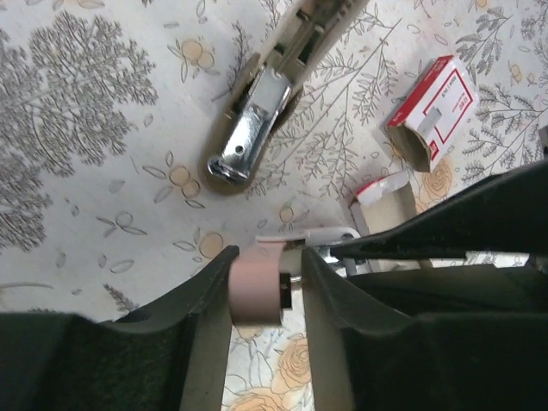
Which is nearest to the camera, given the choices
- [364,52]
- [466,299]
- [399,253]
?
[466,299]

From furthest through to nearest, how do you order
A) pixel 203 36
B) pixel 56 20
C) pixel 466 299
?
pixel 203 36 → pixel 56 20 → pixel 466 299

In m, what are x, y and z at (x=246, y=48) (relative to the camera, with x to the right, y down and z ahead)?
(-0.014, -0.080, 0.172)

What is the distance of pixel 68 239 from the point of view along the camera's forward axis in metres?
0.140

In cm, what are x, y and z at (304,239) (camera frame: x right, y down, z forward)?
(1.5, 1.7, 17.0)

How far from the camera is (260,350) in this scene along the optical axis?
173 millimetres

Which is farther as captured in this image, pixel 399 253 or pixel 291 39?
pixel 291 39

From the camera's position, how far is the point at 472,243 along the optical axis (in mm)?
89

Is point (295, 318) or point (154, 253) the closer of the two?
point (154, 253)

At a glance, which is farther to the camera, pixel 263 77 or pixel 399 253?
pixel 263 77

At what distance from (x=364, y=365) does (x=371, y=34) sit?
0.204 meters

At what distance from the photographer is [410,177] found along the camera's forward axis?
21.4 cm

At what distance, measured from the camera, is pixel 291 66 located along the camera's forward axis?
152 millimetres

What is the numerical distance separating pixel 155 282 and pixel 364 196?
122mm

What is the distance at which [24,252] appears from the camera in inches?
5.28

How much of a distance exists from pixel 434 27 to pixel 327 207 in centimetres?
14.8

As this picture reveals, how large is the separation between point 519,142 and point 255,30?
0.223 metres

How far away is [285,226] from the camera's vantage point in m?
0.180

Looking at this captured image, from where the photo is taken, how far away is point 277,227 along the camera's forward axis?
17.8 cm

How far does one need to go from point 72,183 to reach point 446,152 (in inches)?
8.76

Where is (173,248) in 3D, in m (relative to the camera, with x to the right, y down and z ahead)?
(-0.047, 0.020, 0.157)

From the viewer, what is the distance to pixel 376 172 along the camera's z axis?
8.02 inches
